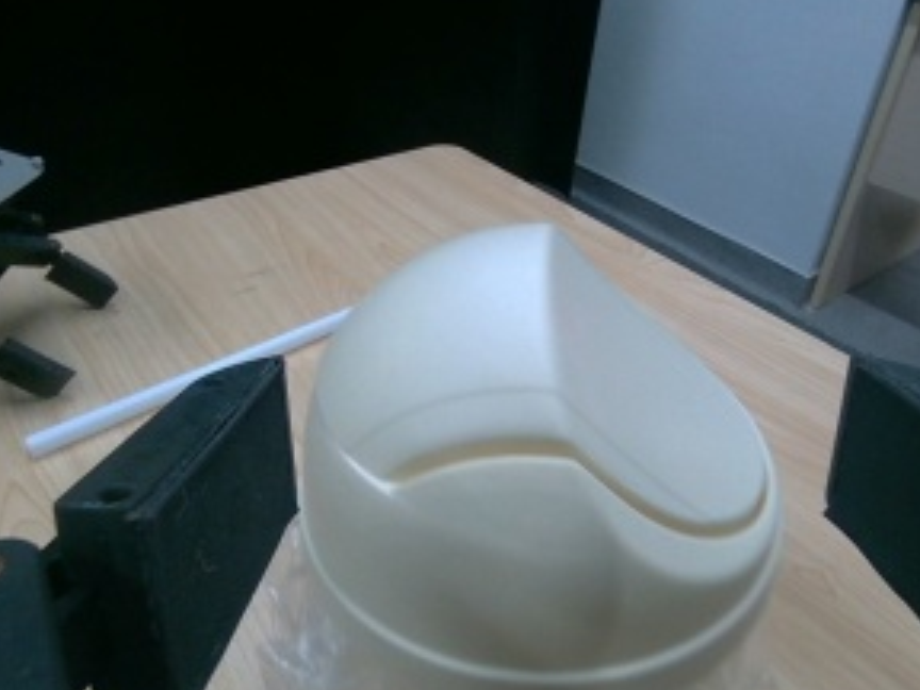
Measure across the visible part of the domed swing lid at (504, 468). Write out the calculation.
Physical size ≈ 11.7 cm
Edge pixels: (342, 324), (712, 653)
Size in the image = √((712 - 342)² + (653 - 324)²) = 495 px
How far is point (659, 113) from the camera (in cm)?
174.1
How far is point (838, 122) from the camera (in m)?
1.405
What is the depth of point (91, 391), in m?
0.416
